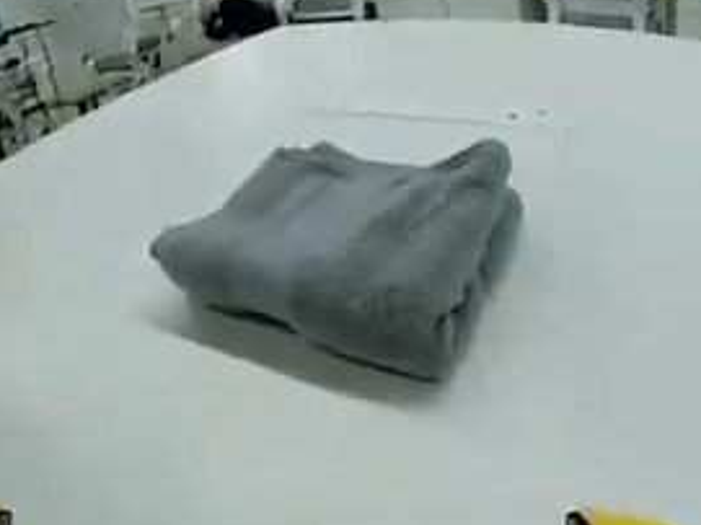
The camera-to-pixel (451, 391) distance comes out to 0.260 metres.
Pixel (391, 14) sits 2.777 metres from the camera.
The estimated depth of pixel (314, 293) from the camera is 0.273 metres.
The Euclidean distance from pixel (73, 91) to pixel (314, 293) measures 3.266 metres.
